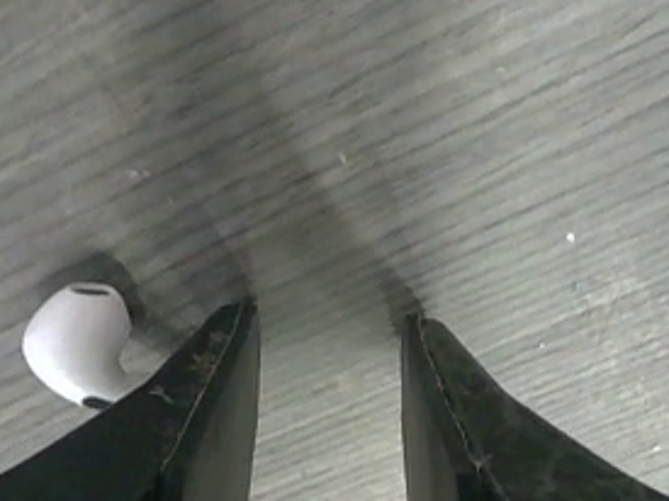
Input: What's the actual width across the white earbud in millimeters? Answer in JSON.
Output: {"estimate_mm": 15}
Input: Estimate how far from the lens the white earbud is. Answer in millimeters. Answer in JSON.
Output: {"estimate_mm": 136}
